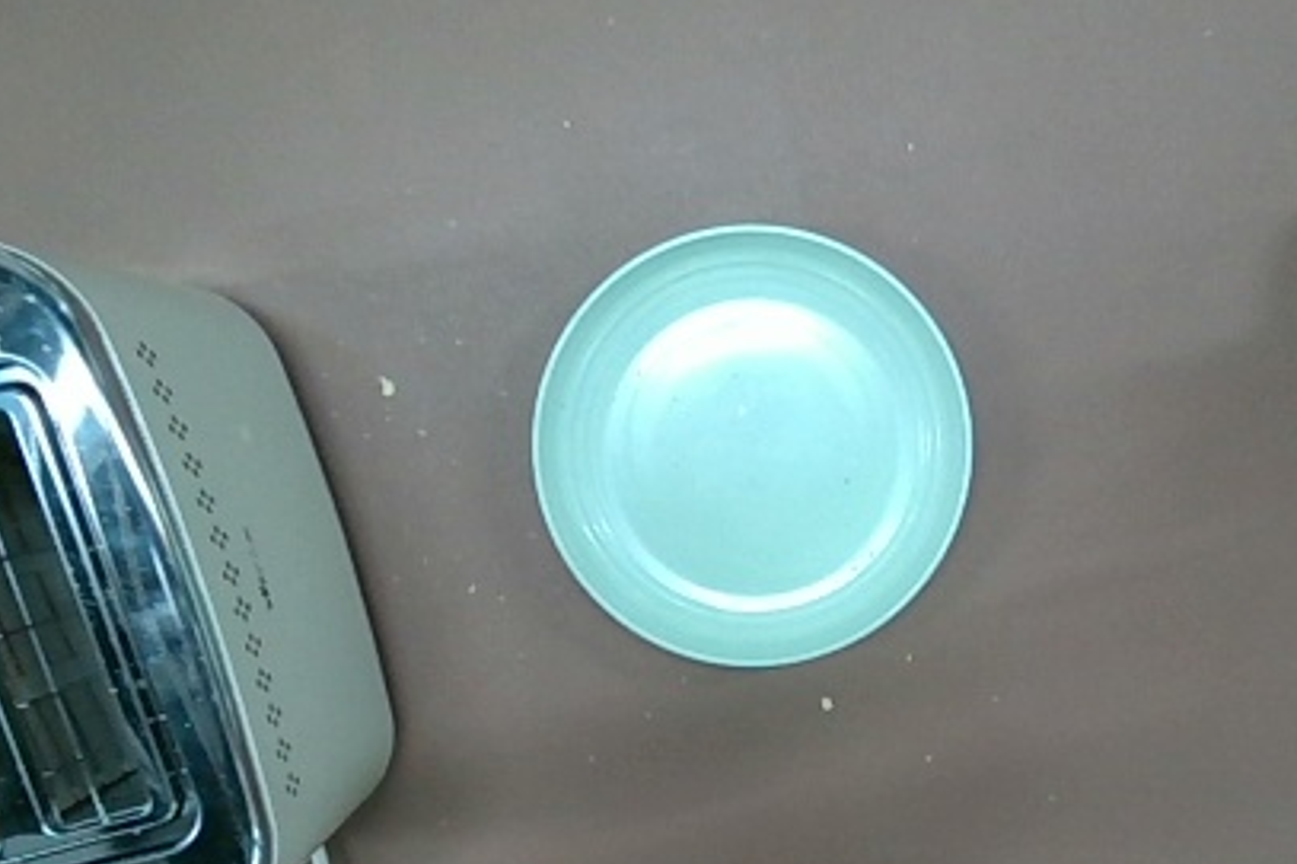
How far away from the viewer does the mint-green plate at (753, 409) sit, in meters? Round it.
0.58 m
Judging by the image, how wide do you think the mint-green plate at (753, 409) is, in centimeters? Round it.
20 cm
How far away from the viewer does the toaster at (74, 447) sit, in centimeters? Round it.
39 cm
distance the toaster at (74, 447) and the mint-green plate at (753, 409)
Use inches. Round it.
11 in
